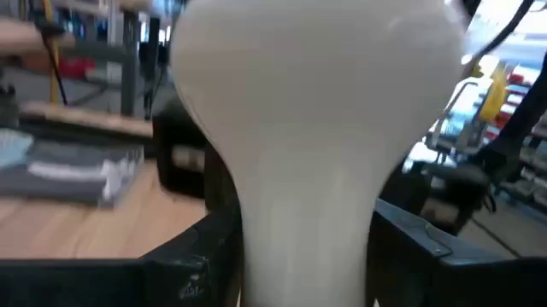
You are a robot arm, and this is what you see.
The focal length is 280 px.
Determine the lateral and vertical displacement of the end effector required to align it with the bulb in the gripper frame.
Left 0.5 centimetres and up 3.7 centimetres.

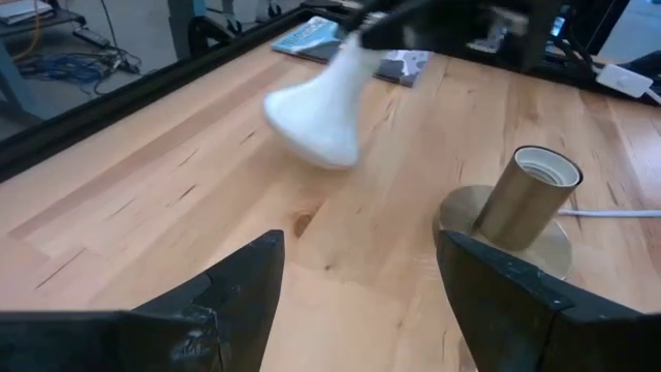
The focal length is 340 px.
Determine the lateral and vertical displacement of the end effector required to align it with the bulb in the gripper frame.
Left 2.8 centimetres and up 2.4 centimetres.

